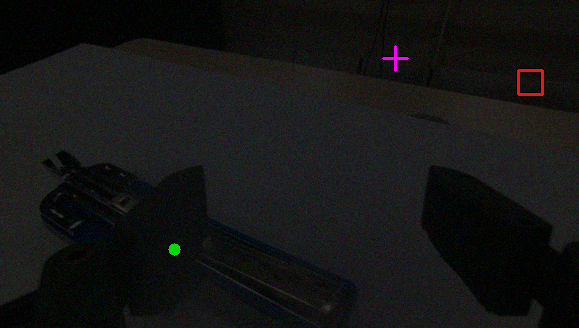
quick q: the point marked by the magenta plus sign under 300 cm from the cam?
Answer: yes
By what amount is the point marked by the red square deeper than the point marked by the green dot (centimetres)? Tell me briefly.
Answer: 112.3 cm.
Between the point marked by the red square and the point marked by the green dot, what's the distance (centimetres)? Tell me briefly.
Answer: Just about 154.7 cm.
